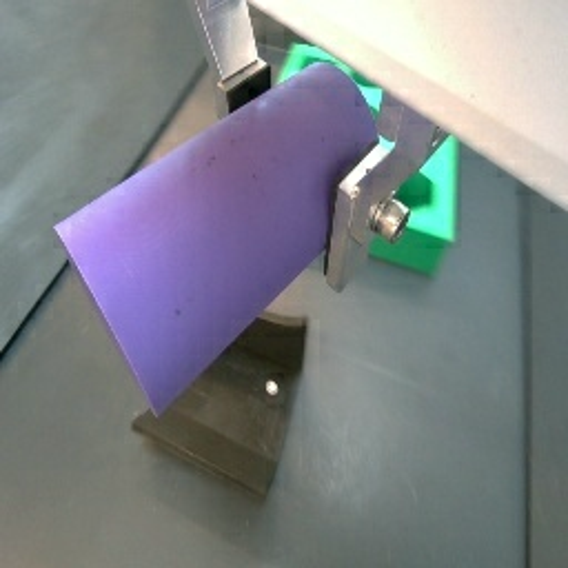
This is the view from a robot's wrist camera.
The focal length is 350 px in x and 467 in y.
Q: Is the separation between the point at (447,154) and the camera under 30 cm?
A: no
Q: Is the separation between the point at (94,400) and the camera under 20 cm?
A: no
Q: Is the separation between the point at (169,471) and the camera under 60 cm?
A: yes
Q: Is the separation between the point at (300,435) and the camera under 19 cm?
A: no
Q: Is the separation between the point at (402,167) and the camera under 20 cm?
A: yes
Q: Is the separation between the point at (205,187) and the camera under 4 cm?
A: no
